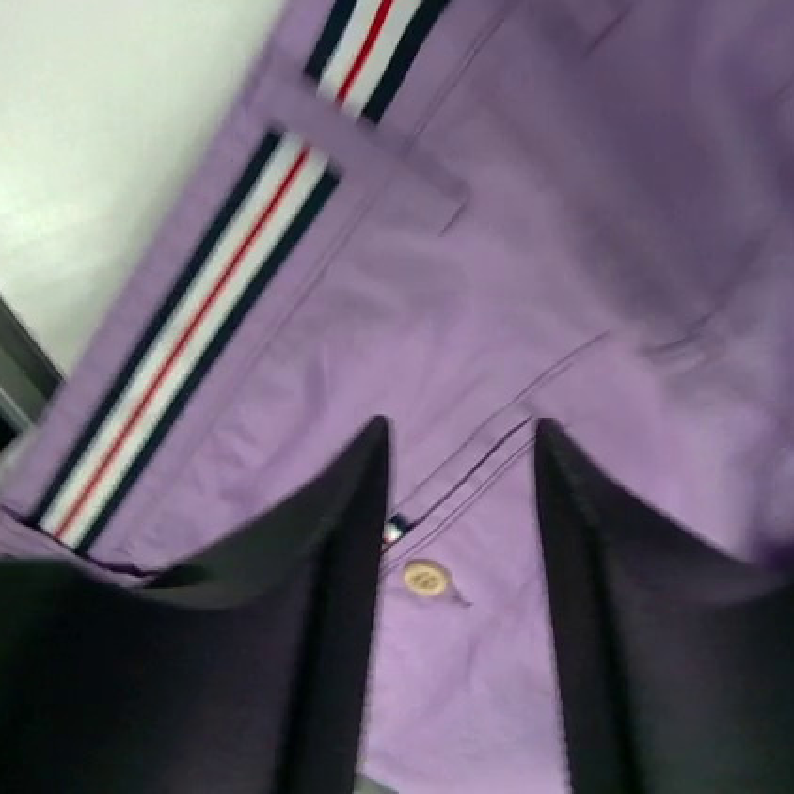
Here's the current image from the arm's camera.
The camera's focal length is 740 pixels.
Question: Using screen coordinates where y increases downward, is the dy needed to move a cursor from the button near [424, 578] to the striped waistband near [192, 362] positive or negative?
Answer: negative

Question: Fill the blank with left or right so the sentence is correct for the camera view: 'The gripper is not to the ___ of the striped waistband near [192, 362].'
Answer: left

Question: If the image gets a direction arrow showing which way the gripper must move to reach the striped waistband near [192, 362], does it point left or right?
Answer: left

